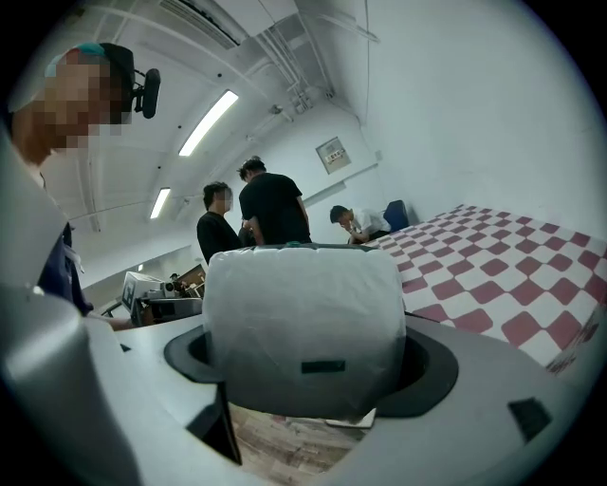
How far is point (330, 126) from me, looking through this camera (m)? around 2.17 metres
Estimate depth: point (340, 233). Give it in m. around 2.79 metres
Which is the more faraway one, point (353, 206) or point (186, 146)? point (353, 206)
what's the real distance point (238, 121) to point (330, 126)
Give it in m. around 1.68 metres
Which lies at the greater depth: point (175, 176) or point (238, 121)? point (175, 176)
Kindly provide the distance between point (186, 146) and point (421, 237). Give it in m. around 2.75 metres
